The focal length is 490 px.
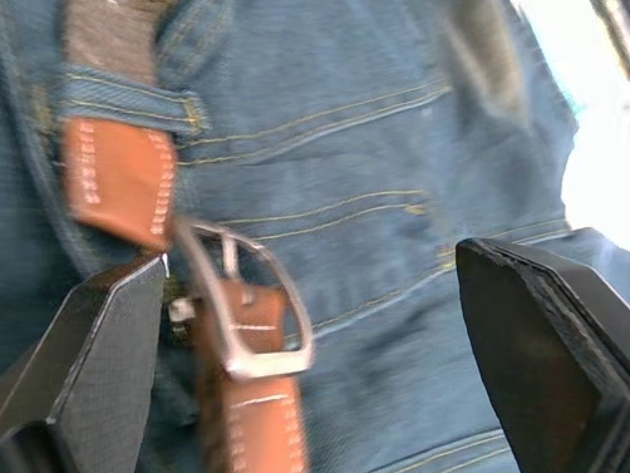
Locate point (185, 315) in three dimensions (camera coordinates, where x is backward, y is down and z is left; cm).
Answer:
(-11.3, 1.8, 3.0)

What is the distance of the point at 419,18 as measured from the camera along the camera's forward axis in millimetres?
275

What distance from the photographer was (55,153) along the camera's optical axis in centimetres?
11.1

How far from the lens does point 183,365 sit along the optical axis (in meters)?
0.115

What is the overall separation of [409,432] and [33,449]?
0.471ft

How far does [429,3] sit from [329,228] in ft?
0.612

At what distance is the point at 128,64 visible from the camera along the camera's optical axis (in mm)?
127

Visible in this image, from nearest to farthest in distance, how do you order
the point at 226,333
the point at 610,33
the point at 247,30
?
the point at 226,333
the point at 247,30
the point at 610,33

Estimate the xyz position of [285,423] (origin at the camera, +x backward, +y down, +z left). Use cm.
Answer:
(-11.2, 4.2, 0.7)

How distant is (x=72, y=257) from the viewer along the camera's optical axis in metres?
0.110

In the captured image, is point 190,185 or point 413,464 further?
point 413,464

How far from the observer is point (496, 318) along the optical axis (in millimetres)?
86

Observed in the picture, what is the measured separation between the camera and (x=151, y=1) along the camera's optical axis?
14.0cm

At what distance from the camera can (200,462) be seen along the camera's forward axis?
0.365 feet

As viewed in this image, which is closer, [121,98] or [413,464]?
[121,98]

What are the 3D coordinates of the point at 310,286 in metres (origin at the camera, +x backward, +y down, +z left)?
(-0.161, 0.016, 0.002)

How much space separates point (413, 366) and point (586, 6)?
0.456 meters

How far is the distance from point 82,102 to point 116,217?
3.0 centimetres

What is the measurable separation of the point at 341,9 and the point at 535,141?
165mm

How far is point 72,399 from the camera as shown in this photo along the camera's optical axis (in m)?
0.060

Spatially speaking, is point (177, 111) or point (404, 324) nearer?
point (177, 111)

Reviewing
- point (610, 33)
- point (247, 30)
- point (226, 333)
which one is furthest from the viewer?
point (610, 33)

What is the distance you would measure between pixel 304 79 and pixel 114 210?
4.23 inches
